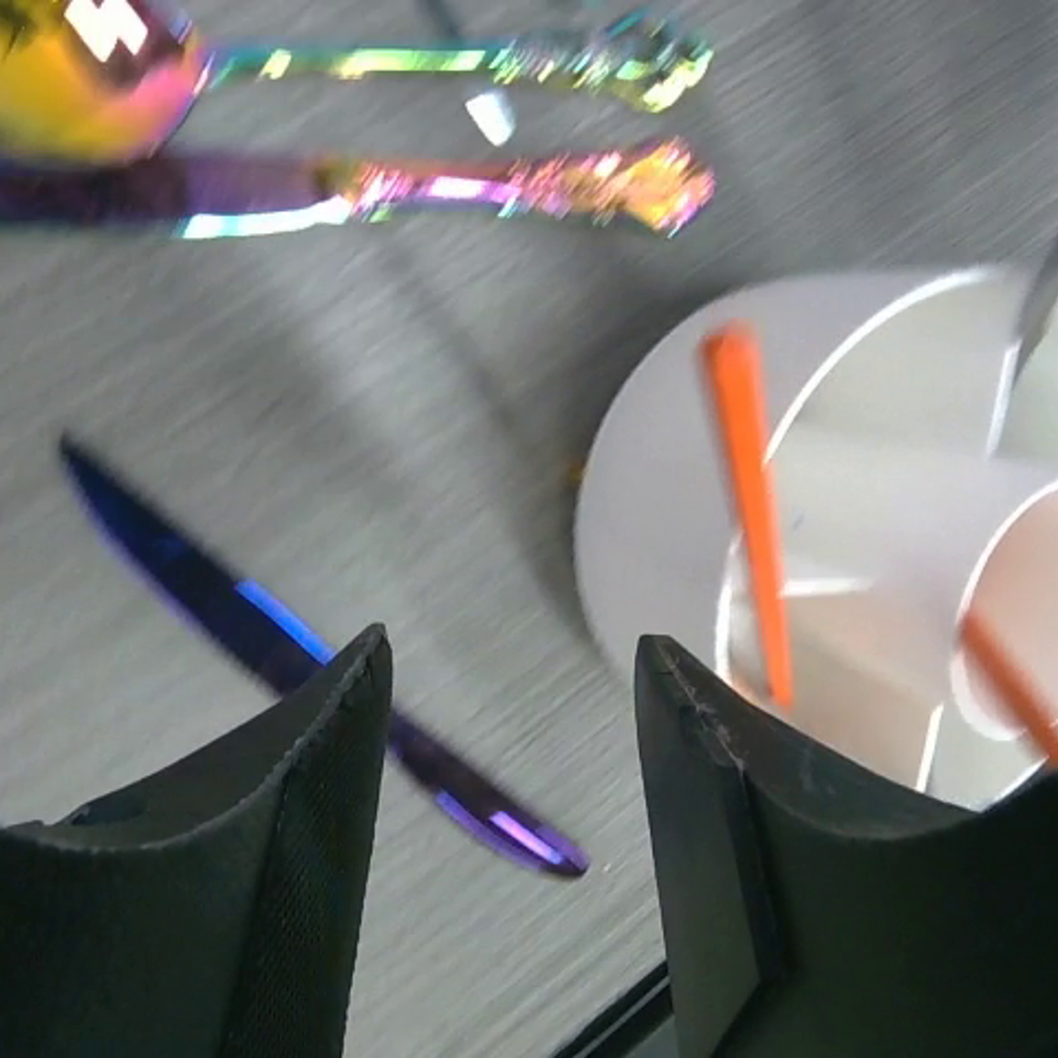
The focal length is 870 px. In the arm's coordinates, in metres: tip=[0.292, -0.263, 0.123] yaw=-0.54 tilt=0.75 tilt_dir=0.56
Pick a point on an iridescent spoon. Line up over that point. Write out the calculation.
Iridescent spoon: at (89, 82)
Going straight down, the gripper lands at: (376, 518)
Offset right in the picture ≈ -0.062 m
Offset up in the picture ≈ 0.102 m
Picture right, in the arm's axes = (cos(yaw), sin(yaw)) = (cos(-0.54), sin(-0.54)) = (0.858, -0.514)
Picture up, in the arm's axes = (-sin(yaw), cos(yaw)) = (0.514, 0.858)
Move = offset right × picture right + offset up × picture up = -0.062 × (0.858, -0.514) + 0.102 × (0.514, 0.858) = (-0.001, 0.119) m
New position = tip + move = (0.292, -0.263) + (-0.001, 0.119) = (0.291, -0.144) m
Length of the move = √((-0.001)² + 0.119²) = 0.119 m
Already lined up (within 0.02 m)? 0.119 ≥ 0.02, so no
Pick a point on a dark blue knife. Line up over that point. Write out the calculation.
Dark blue knife: at (261, 633)
Going straight down, the gripper lands at: (376, 518)
Offset right in the picture ≈ -0.034 m
Offset up in the picture ≈ -0.029 m
Picture right, in the arm's axes = (cos(yaw), sin(yaw)) = (cos(-0.54), sin(-0.54)) = (0.858, -0.514)
Picture up, in the arm's axes = (-sin(yaw), cos(yaw)) = (0.514, 0.858)
Move = offset right × picture right + offset up × picture up = -0.034 × (0.858, -0.514) + (-0.029) × (0.514, 0.858) = (-0.044, -0.007) m
New position = tip + move = (0.292, -0.263) + (-0.044, -0.007) = (0.248, -0.270) m
Length of the move = √((-0.044)² + (-0.007)²) = 0.045 m
Already lined up (within 0.02 m)? 0.045 ≥ 0.02, so no
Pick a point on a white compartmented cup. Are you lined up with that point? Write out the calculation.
White compartmented cup: at (913, 523)
Going straight down, the gripper lands at: (376, 518)
Offset right in the picture ≈ 0.102 m
Offset up in the picture ≈ 0.009 m
Picture right, in the arm's axes = (cos(yaw), sin(yaw)) = (cos(-0.54), sin(-0.54)) = (0.858, -0.514)
Picture up, in the arm's axes = (-sin(yaw), cos(yaw)) = (0.514, 0.858)
Move = offset right × picture right + offset up × picture up = 0.102 × (0.858, -0.514) + 0.009 × (0.514, 0.858) = (0.092, -0.045) m
New position = tip + move = (0.292, -0.263) + (0.092, -0.045) = (0.384, -0.308) m
Length of the move = √(0.092² + (-0.045)²) = 0.102 m
Lined up (within 0.02 m)? 0.102 ≥ 0.02, so no
